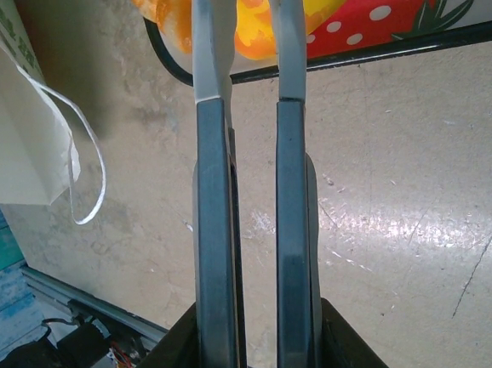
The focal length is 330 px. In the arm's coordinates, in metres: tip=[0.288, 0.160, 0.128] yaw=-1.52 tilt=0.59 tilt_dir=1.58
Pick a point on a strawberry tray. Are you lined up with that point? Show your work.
Strawberry tray: pixel (368, 30)
Spot straight below the gripper: (382, 178)
Offset right in the image ≈ -0.014 m
Offset up in the image ≈ 0.074 m
Image right, in the arm's axes = (cos(yaw), sin(yaw)) = (cos(-1.52), sin(-1.52)) = (0.051, -0.999)
Image up, in the arm's axes = (-sin(yaw), cos(yaw)) = (0.999, 0.051)
Move = offset right × image right + offset up × image up = -0.014 × (0.051, -0.999) + 0.074 × (0.999, 0.051) = (0.073, 0.018) m
Target = tip + move = (0.288, 0.160) + (0.073, 0.018) = (0.361, 0.178) m
Distance to move = √(0.073² + 0.018²) = 0.075 m
Lined up (within 0.02 m)? 0.075 ≥ 0.02, so no
